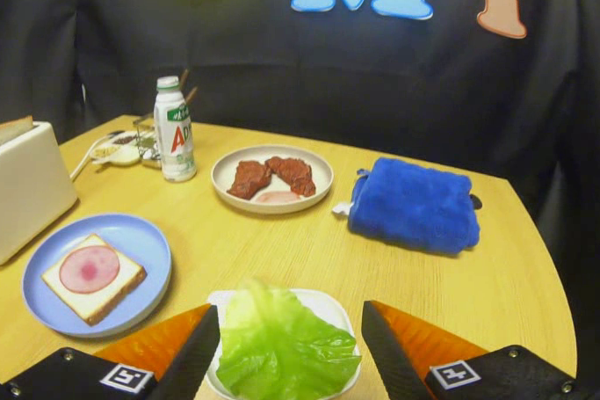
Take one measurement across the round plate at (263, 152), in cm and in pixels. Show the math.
True size: about 21.1 cm
Edges: (212, 179), (332, 179)
Size in pixels = 332 - 212 = 120 px
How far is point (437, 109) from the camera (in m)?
0.678
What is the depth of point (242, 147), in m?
0.674
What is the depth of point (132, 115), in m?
0.874
